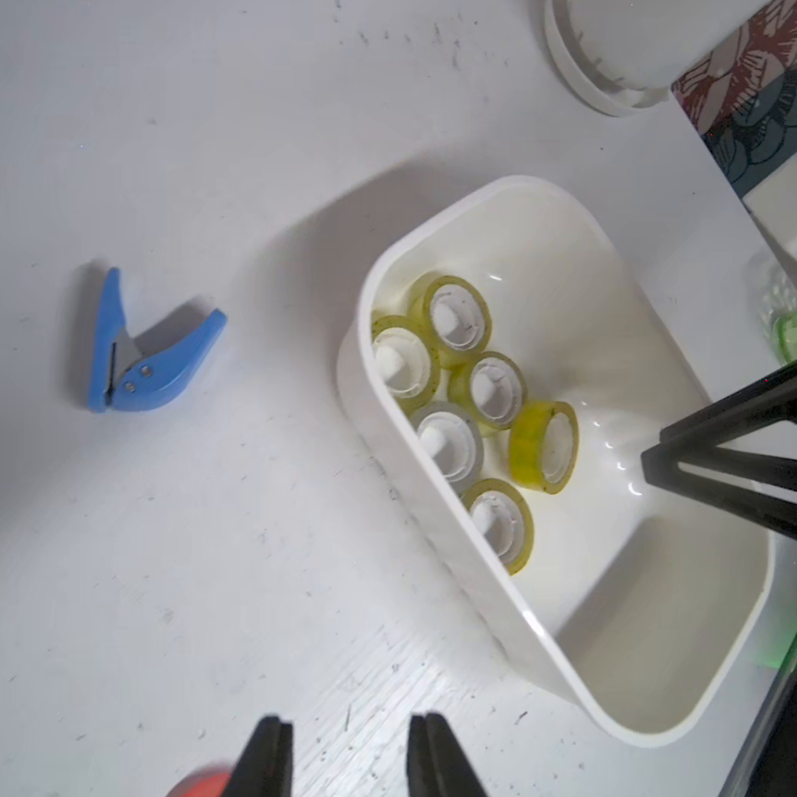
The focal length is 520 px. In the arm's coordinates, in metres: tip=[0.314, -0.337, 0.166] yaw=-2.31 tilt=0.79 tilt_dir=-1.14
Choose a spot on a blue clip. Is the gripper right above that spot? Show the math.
Blue clip: at (157, 379)
Going straight down, the gripper lands at: (231, 641)
Error right in the image ≈ -0.040 m
Error up in the image ≈ 0.103 m
Image right, in the arm's axes = (cos(yaw), sin(yaw)) = (cos(-2.31), sin(-2.31)) = (-0.674, -0.739)
Image up, in the arm's axes = (-sin(yaw), cos(yaw)) = (0.739, -0.674)
Move = error right * image right + error up * image up = -0.040 * (-0.674, -0.739) + 0.103 * (0.739, -0.674) = (0.103, -0.040) m
Target = tip + move = (0.314, -0.337) + (0.103, -0.040) = (0.417, -0.377) m
Distance to move = sqrt(0.103^2 + (-0.040)^2) = 0.110 m
Lined up (within 0.02 m)? 0.110 >= 0.02, so no
